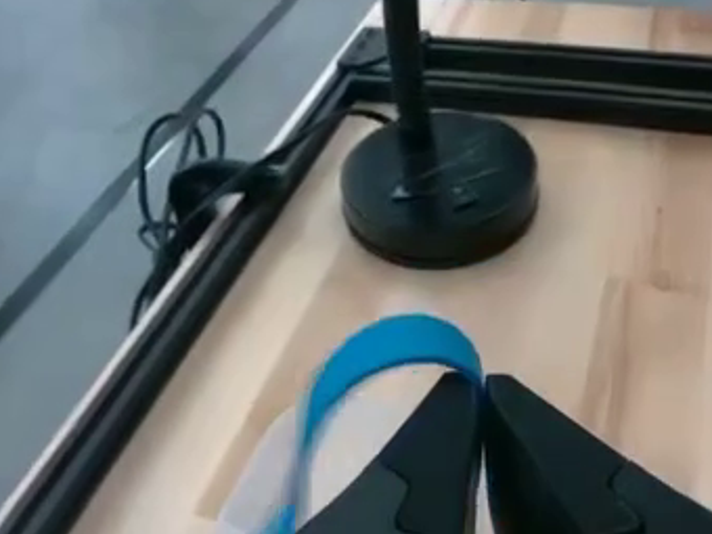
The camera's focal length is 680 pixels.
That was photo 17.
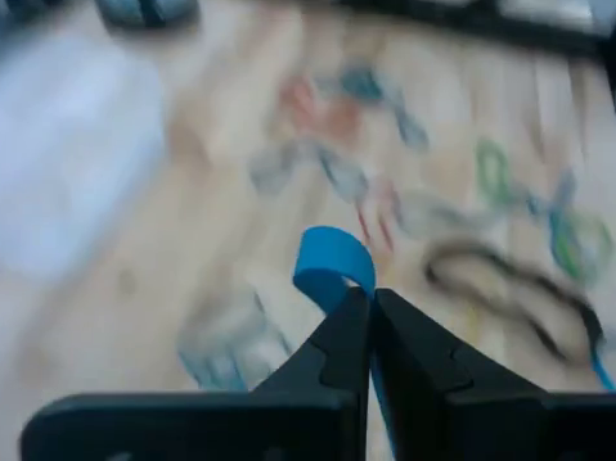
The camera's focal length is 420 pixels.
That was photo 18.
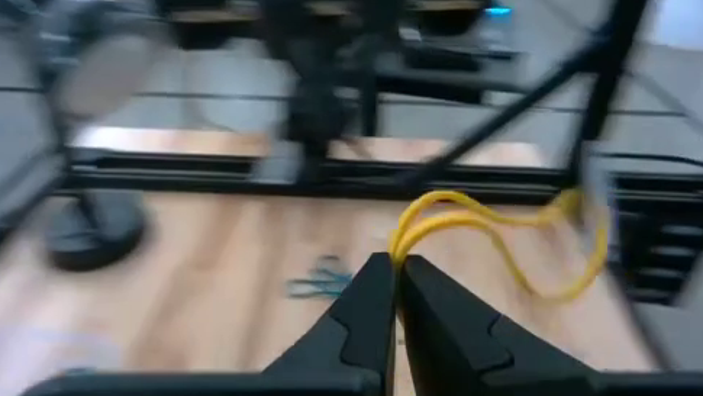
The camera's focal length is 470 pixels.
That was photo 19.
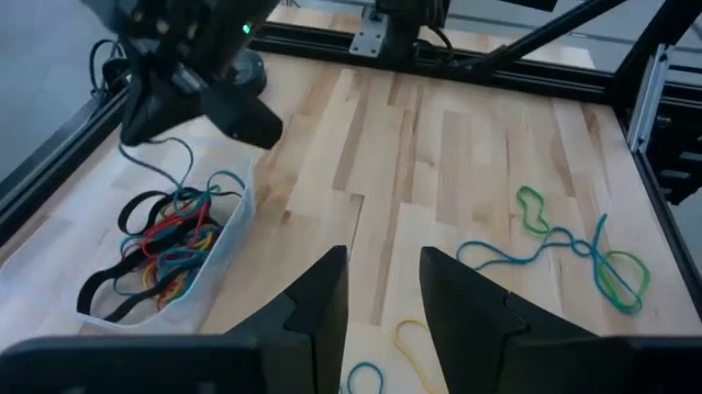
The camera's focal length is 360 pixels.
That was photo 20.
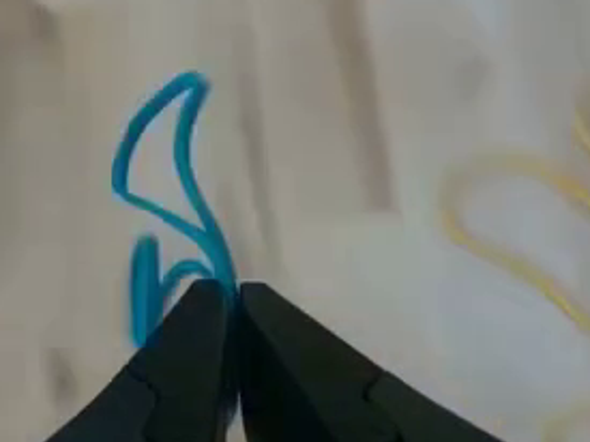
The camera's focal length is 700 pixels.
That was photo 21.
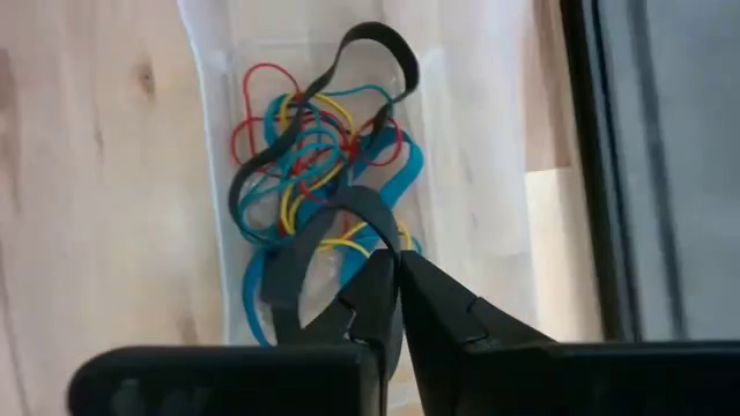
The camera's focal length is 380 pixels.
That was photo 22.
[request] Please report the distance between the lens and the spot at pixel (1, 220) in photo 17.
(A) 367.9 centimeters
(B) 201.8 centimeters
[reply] B
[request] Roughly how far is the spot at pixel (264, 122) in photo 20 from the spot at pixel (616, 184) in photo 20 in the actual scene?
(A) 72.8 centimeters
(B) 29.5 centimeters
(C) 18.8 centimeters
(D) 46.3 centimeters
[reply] D
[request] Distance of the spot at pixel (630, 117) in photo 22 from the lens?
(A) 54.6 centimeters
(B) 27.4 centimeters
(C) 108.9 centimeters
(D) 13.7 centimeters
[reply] B
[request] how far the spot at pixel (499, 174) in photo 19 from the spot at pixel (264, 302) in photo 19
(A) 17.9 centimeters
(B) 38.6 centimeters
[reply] B
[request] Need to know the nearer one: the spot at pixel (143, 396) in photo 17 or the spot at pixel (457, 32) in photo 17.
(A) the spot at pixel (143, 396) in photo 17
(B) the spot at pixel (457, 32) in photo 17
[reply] A
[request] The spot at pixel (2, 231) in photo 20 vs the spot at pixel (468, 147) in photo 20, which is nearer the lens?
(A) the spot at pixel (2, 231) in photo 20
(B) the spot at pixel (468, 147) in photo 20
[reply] A
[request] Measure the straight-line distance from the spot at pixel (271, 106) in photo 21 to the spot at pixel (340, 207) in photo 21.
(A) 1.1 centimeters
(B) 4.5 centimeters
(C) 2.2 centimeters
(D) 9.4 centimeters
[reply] B
